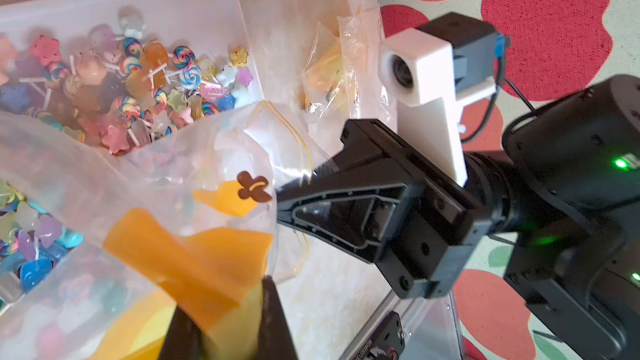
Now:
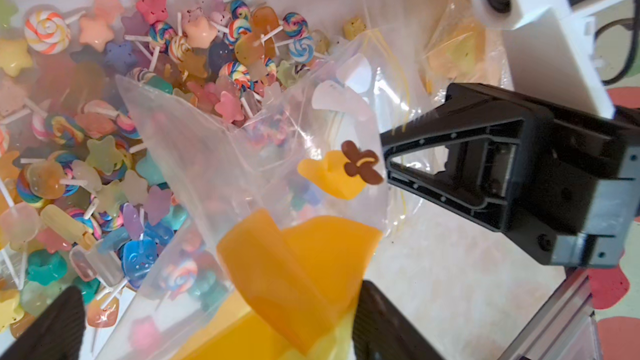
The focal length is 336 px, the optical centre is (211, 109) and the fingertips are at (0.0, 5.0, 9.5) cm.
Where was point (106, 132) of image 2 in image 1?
out of view
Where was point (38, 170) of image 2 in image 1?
out of view
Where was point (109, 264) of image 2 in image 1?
[8, 284]
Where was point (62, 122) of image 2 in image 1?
out of view
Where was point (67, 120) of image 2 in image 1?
out of view
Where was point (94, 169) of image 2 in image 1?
out of view
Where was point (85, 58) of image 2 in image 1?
out of view
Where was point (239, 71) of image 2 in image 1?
[129, 104]
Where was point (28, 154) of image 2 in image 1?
out of view
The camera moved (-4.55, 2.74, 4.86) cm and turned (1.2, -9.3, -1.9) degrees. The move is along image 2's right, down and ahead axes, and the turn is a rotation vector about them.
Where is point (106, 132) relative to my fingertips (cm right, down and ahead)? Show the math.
Same point in image 1: out of view, so can't triangulate
Depth by eye ≈ 20.1 cm
Right of the camera = (x - centre x) * depth / focal length = (106 - 211) * 20.1 / 336 = -6.3 cm
Down from the camera = (y - centre y) * depth / focal length = (132 - 109) * 20.1 / 336 = 1.4 cm
Offset = (right, down, depth) - fingertips = (-6.3, 1.4, 20.1) - (0.0, 5.0, 9.5) = (-6.3, -3.6, 10.6) cm
Would closing now pinch that exact spot? no
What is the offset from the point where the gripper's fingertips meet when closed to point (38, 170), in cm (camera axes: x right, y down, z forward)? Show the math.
Same point in image 1: out of view, so can't triangulate
Depth by eye ≈ 20.0 cm
Right of the camera ≈ -10.3 cm
Down from the camera ≈ 3.4 cm
Offset = (right, down, depth) - fingertips = (-10.3, 3.4, 20.0) - (0.0, 5.0, 9.5) = (-10.3, -1.6, 10.5) cm
Would closing now pinch that exact spot? no
